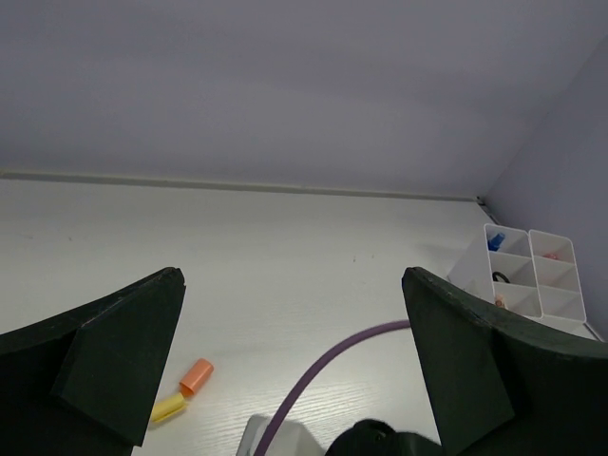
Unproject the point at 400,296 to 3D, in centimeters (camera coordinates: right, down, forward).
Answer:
(16.5, 11.1, 65.4)

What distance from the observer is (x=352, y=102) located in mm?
718

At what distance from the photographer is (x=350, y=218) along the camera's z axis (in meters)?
0.778

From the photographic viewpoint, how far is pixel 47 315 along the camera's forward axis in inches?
18.02

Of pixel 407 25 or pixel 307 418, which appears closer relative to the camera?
pixel 307 418

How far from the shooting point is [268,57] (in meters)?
0.615

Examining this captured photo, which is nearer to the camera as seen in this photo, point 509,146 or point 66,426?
point 66,426

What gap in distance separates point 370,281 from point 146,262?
0.370 metres

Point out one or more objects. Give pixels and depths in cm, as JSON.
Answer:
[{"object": "white tray", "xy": [566, 302], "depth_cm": 66.6}]

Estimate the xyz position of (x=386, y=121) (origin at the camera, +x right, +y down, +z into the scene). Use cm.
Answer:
(16.5, -23.4, 77.2)

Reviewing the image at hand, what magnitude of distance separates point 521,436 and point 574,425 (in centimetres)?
1.6

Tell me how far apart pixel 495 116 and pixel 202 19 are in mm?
660

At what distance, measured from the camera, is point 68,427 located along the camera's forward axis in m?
0.080

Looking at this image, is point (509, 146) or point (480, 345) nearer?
point (480, 345)

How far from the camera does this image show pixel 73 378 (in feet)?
0.266

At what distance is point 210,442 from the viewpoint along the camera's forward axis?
0.408 metres

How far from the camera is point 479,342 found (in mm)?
86

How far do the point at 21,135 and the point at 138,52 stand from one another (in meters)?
0.239
